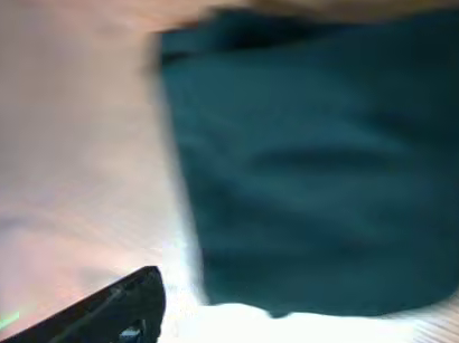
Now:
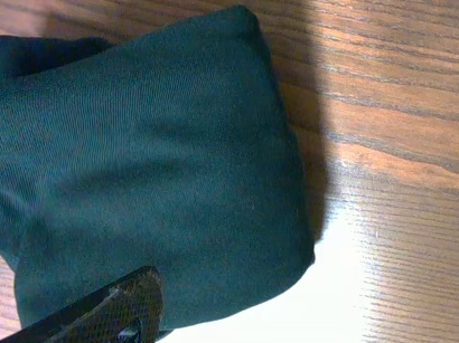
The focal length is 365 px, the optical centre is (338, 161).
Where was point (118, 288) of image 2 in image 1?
on the gripper
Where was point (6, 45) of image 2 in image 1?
[227, 14]
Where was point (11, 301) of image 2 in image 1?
[160, 246]
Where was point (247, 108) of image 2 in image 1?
out of view
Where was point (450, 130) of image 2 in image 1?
out of view
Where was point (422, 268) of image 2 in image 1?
out of view
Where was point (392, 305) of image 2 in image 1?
out of view
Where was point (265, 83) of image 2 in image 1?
out of view
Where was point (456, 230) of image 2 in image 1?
out of view
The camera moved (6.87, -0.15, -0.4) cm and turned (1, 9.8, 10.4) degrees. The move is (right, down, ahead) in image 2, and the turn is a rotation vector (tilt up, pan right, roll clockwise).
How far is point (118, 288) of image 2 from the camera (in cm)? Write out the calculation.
Same point in image 1: it moves with the camera, so can't triangulate
Estimated depth: about 7.8 cm
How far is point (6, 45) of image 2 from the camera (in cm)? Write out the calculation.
Same point in image 1: (227, 14)
Lens distortion: small
Corrected for the turn = (227, 14) rotated by (-1, -9.8, -10.4) degrees = (129, 40)
Parallax in x = 129 - 6 = 123 px
Pixels from centre = 129 - 338 = -209 px
Depth = (focal length * move right - pixels from centre * move ahead) / parallax = (365 * 6.87 - (-209) * (-0.4)) / 123 = (2507.55 - 83.6) / 123 = 2423.95 / 123 = 19.7 cm
